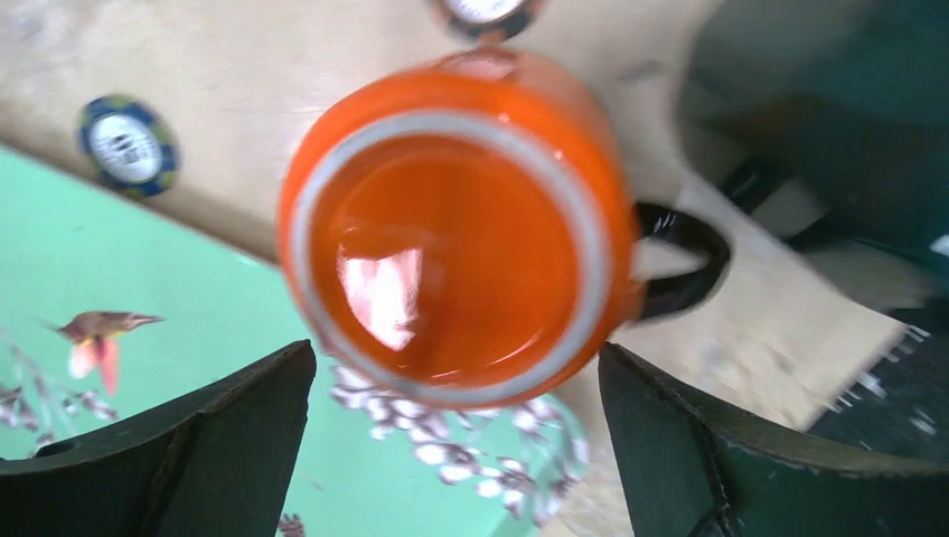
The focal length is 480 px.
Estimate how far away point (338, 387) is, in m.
0.233
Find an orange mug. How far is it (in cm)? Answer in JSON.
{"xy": [459, 228], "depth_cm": 11.1}
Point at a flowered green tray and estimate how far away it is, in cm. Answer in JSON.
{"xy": [127, 293], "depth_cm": 22.1}
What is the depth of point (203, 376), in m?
0.240
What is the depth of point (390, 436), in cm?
24.4
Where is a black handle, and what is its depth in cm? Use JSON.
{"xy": [677, 291], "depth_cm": 19.0}
